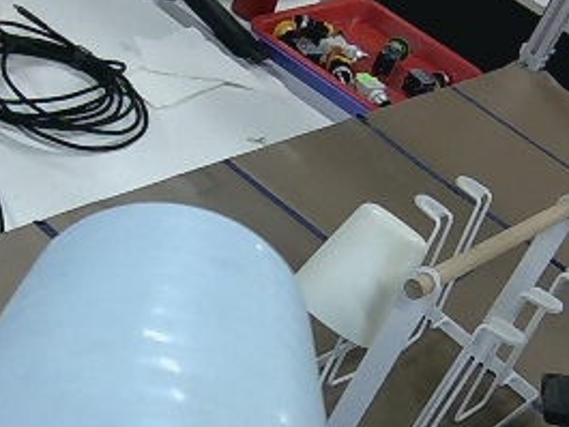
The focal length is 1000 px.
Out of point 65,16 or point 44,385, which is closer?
point 44,385

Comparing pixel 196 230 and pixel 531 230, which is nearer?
pixel 196 230

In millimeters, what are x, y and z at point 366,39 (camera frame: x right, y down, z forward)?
(126, -268, 1553)

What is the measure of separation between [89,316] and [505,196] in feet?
3.389

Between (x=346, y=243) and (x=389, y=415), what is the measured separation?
16.4cm

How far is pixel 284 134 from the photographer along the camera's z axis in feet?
4.079

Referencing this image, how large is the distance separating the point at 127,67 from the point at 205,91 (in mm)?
99

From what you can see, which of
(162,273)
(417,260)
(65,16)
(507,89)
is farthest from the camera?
(507,89)

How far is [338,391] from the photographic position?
762 mm

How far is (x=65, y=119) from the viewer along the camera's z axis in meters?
1.068

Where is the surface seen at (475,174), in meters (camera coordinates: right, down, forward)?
(0.223, -0.045, 1.168)

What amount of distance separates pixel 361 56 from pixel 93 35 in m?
0.400

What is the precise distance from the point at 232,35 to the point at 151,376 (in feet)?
4.090

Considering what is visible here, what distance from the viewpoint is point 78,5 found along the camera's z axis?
51.59 inches

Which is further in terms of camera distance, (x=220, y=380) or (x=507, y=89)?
(x=507, y=89)

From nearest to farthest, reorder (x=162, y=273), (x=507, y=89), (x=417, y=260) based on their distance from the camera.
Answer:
(x=162, y=273) → (x=417, y=260) → (x=507, y=89)

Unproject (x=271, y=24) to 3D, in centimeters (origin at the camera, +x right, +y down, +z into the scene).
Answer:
(-1.8, -26.5, 141.5)

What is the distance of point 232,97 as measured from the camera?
1267 mm

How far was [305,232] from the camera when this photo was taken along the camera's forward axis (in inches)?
36.96

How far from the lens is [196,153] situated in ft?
3.698

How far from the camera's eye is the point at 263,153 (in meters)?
1.026

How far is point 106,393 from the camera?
0.451ft
